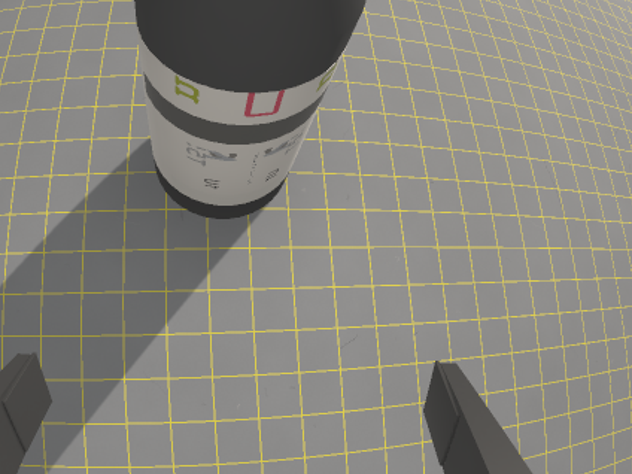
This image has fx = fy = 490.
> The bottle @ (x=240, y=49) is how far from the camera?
3.7 inches
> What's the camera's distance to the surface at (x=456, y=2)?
10.4 inches
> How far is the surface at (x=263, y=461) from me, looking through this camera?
6.5 inches
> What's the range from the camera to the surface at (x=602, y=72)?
11.3 inches
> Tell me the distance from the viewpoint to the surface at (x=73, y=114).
7.4 inches
